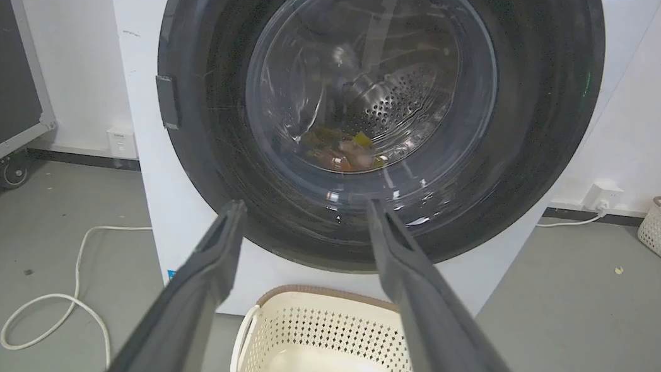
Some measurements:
> Given point (174, 227) and point (554, 19), return the one farther from the camera. Reply in plain English.
It's point (174, 227).
> How much distance separates the camera from point (280, 290) (cm)? Reply in plain English.
Roughly 53.2 cm from the viewpoint.
> Point (554, 19) is how far from point (213, 88) (cm)? Reply in plain English.
Looks like 37.2 cm.
